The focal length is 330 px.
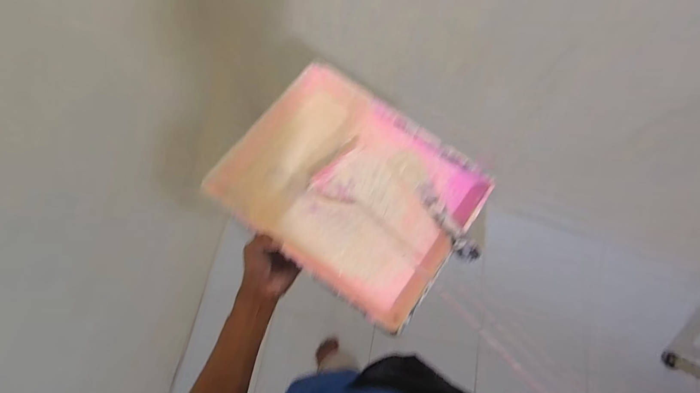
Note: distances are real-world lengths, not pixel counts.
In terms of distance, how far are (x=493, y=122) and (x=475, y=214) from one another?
58.1 centimetres

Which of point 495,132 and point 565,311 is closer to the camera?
point 495,132

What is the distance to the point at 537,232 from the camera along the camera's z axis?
1.543 metres

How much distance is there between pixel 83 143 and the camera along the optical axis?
755 millimetres

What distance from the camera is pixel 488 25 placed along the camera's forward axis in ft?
2.522

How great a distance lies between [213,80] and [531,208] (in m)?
1.429

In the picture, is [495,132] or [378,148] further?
[495,132]

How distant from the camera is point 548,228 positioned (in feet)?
4.966

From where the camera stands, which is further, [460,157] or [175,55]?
[175,55]

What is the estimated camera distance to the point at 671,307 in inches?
48.73

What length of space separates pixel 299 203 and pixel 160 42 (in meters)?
0.691

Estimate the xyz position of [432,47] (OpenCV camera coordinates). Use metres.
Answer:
(0.209, -0.380, 0.837)

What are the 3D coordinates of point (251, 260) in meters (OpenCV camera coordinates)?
(-0.135, 0.088, 0.453)

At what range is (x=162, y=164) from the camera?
977mm

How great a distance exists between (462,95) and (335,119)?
1.630 ft

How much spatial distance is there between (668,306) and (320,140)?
1.501 meters

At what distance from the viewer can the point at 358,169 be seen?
0.539 metres

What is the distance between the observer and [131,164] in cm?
89.1

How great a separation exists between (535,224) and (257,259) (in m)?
1.473

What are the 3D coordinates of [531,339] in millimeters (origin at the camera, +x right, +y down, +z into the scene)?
(847, 667, 1537)

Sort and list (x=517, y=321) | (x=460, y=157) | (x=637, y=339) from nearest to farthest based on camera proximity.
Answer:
1. (x=460, y=157)
2. (x=637, y=339)
3. (x=517, y=321)

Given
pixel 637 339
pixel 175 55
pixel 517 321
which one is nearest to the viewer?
pixel 175 55

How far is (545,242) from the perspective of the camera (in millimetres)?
1531
